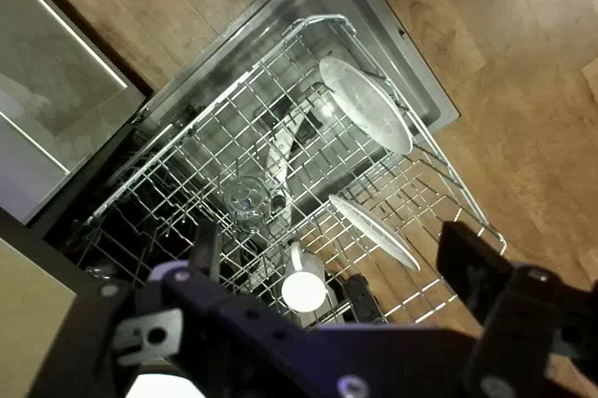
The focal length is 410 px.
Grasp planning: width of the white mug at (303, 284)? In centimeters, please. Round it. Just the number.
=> 7
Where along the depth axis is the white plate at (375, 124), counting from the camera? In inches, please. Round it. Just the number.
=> 27
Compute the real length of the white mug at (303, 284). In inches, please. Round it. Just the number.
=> 5
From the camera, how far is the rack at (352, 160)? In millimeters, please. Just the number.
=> 806
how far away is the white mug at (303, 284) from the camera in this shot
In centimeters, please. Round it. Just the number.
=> 77
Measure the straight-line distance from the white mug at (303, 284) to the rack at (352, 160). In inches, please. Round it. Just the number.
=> 10
